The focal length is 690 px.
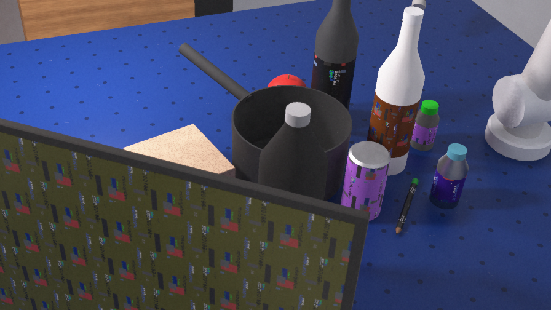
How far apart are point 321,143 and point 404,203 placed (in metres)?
0.20

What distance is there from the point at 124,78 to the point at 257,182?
454 mm

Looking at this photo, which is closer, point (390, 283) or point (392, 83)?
point (390, 283)

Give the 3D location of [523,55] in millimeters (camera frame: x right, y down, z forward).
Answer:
(566, -228, 1573)

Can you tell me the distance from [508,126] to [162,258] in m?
0.84

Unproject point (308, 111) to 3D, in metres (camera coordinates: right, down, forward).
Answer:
(0.039, -0.052, 0.820)

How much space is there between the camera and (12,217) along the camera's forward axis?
643 millimetres

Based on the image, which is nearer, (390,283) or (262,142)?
(390,283)

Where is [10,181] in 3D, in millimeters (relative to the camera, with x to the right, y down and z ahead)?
(-235, 23, 611)

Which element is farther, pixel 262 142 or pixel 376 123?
pixel 262 142

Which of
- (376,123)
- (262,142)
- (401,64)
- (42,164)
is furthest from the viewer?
(262,142)

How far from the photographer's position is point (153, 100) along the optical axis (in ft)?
4.46

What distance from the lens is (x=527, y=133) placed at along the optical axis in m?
1.26

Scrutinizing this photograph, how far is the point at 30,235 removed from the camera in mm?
652

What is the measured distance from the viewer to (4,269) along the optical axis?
70.1cm

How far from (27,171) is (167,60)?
2.975ft

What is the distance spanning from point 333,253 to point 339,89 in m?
0.74

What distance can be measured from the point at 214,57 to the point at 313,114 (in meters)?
0.35

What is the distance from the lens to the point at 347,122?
1.16m

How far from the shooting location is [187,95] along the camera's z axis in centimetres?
137.8

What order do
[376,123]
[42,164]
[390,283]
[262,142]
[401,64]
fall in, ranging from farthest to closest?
[262,142] → [376,123] → [401,64] → [390,283] → [42,164]

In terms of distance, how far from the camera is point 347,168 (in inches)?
42.67

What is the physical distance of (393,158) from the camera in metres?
1.20
